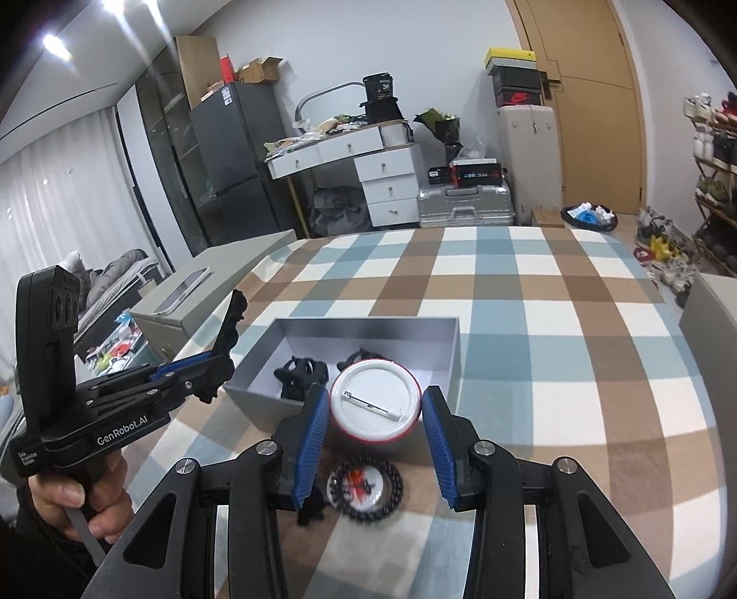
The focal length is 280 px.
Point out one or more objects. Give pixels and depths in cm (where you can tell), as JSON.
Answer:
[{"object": "black bead bracelet", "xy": [366, 489]}, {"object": "round white pin badge", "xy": [376, 401], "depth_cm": 12.6}, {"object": "box", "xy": [454, 341], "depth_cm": 19.5}]

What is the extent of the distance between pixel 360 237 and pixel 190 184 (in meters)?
2.334

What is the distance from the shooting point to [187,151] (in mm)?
1708

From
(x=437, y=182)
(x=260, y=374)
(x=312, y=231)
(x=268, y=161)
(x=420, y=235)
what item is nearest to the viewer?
(x=260, y=374)

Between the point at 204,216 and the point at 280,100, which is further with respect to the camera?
the point at 204,216

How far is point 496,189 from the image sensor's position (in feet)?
3.775

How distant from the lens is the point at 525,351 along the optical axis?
250mm

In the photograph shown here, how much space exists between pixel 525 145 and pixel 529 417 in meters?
1.472

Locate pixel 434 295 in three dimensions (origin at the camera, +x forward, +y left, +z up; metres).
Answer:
(0.364, -0.074, 0.032)

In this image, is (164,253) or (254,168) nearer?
(254,168)

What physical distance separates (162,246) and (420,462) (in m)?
3.425

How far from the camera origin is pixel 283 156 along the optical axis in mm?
1564

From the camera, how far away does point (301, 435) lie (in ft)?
0.273

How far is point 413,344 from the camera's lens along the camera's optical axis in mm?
247

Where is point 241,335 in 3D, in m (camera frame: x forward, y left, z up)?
(0.400, 0.209, -0.023)

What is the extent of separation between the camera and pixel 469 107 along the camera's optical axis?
1.431 m

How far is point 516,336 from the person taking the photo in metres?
0.270

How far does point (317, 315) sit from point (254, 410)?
193mm
